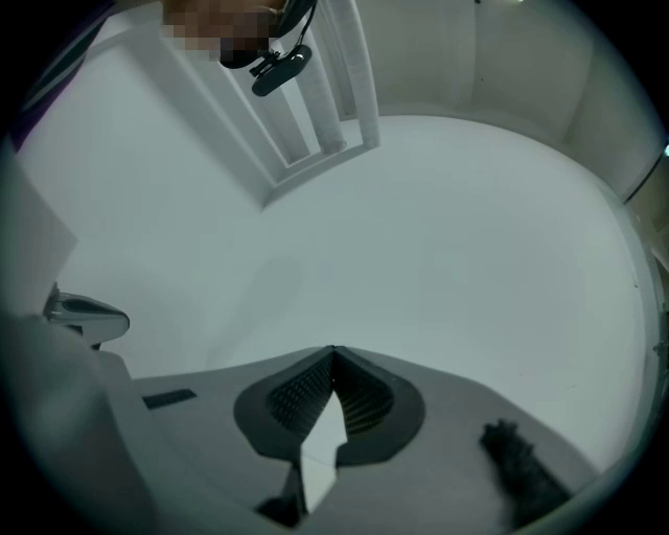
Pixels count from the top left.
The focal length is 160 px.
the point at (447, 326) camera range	31.3 centimetres
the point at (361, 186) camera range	58.0 centimetres
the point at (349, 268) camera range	45.3 centimetres
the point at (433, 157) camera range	55.2 centimetres
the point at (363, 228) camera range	49.5 centimetres
